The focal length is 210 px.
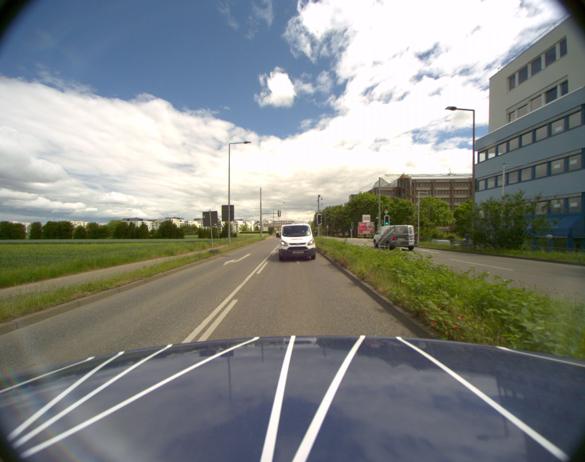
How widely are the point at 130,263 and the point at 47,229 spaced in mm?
70344

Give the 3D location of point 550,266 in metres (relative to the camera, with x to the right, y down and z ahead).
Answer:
(11.38, 1.44, 9.09)

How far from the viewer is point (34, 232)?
57.5 meters

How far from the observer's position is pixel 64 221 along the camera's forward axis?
57826 millimetres

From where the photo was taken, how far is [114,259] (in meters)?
14.6

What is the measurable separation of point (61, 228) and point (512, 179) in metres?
98.2

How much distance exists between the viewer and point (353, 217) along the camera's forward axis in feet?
209

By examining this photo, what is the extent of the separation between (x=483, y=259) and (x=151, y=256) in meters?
24.4

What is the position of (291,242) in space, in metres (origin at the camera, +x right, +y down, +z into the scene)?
(-0.09, 0.51, 11.00)

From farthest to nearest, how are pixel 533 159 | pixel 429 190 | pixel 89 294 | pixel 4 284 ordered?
pixel 429 190 → pixel 533 159 → pixel 4 284 → pixel 89 294

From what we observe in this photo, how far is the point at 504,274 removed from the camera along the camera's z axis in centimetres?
757

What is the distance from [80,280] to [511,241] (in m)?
24.3

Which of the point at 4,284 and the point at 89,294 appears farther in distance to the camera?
the point at 4,284

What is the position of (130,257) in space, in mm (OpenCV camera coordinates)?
(-13240, 1941, 16708)

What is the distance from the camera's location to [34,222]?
189ft

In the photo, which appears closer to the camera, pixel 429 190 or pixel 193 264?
pixel 193 264

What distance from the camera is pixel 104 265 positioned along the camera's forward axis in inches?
538

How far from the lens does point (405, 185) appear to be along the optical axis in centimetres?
7657

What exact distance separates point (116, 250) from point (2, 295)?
14035mm

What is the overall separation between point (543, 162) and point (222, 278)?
30737mm

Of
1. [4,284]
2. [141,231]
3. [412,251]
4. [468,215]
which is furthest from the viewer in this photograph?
[141,231]

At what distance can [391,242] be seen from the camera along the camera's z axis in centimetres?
1536

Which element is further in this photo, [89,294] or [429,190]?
[429,190]
